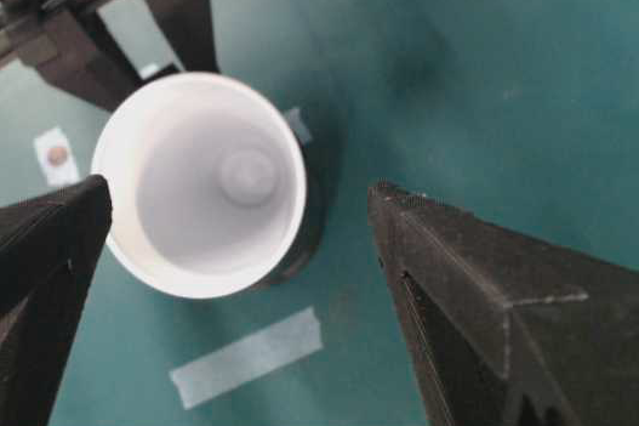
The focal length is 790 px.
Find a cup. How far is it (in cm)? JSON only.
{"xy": [204, 192], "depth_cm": 35.0}
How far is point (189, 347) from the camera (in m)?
0.360
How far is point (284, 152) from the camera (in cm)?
29.5
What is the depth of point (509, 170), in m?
0.340
